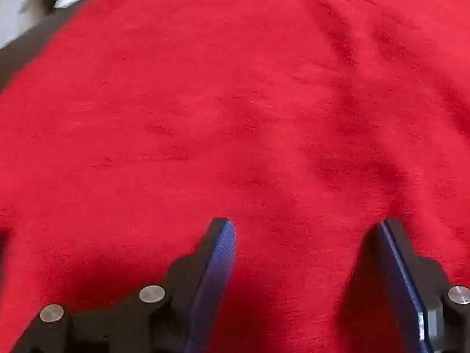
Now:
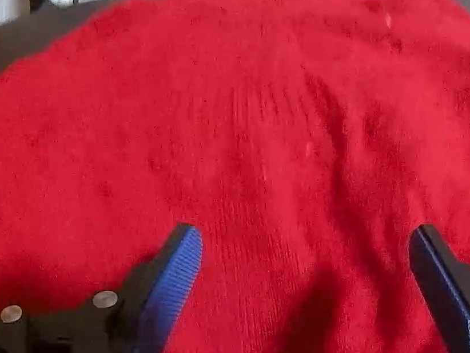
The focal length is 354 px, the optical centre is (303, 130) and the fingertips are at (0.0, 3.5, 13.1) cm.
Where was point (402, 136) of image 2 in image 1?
[418, 39]
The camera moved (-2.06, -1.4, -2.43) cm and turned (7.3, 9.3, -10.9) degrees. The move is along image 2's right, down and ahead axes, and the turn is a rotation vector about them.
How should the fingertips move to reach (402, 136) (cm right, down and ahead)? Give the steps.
Match in image 1: (418, 39)
Lens distortion: too large to triangulate
Estimated depth ~ 19.6 cm
Right of the camera ~ 5.7 cm
Down from the camera ~ 0.3 cm
From the fingertips = (right, down, depth) - fingertips = (5.7, 0.3, 19.6) - (0.0, 3.5, 13.1) = (5.7, -3.2, 6.5) cm
Between the fingers? no
